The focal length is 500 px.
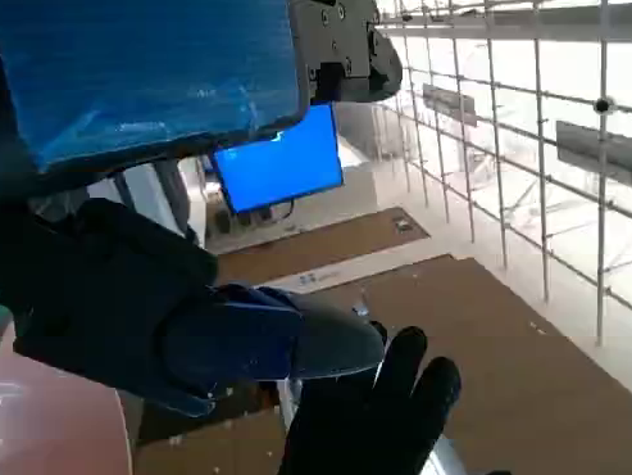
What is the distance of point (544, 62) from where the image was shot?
316.2cm

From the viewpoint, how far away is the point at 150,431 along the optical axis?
2.74 m

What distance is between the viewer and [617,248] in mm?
3073

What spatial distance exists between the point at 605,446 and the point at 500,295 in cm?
119.6

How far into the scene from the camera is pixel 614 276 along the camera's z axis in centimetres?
312.6

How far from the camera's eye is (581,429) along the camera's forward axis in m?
2.26

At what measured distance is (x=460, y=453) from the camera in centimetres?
231.0

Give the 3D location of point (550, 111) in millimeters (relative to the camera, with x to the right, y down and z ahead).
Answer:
(1524, -821, 3238)

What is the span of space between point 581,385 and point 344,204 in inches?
124.36

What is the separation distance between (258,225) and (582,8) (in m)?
3.49

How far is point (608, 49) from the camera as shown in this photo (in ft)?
8.54

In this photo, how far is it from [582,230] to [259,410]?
2.37m

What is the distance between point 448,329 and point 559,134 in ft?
4.69

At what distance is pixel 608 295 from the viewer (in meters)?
3.17

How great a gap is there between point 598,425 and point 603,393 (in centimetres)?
20.3

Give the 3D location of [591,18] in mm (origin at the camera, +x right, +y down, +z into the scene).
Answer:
(1426, -1131, 2552)

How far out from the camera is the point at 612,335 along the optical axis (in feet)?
9.87

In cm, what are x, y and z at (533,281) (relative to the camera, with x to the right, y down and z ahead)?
(158.0, 31.9, 367.2)
